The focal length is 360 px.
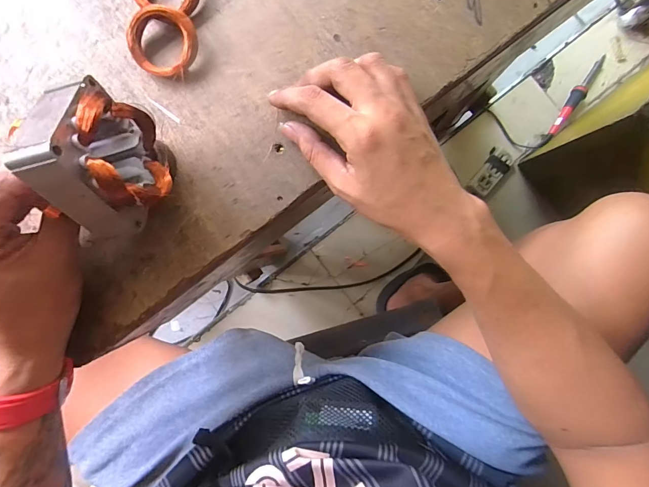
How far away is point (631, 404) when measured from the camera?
25.6 centimetres

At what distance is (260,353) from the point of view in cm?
47.2

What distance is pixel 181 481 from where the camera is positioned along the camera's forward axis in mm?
405

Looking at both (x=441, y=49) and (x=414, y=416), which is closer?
(x=441, y=49)

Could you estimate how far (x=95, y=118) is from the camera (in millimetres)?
203

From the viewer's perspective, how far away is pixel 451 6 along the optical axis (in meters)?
0.274

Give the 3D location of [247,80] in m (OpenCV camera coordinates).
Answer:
(-0.061, -0.130, 0.286)

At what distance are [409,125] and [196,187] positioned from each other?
16.9 centimetres

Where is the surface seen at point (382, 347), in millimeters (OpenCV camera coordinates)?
(73, 127, 452)

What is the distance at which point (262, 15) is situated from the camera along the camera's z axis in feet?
0.931

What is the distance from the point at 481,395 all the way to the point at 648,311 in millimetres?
165

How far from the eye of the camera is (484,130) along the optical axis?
76.1 centimetres

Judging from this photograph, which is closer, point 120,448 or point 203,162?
point 203,162

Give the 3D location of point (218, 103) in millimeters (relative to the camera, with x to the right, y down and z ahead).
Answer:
(-83, -112, 287)

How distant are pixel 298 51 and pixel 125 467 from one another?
0.460 metres

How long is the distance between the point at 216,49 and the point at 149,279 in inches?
7.41

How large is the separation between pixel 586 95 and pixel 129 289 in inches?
36.47

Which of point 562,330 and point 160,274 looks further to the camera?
point 160,274

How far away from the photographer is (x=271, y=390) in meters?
0.404

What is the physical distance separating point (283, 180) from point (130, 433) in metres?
0.343

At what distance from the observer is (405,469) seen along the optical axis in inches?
11.82

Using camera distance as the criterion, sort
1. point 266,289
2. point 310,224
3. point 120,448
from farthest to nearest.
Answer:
point 310,224, point 266,289, point 120,448

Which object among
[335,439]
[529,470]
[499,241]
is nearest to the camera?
[499,241]
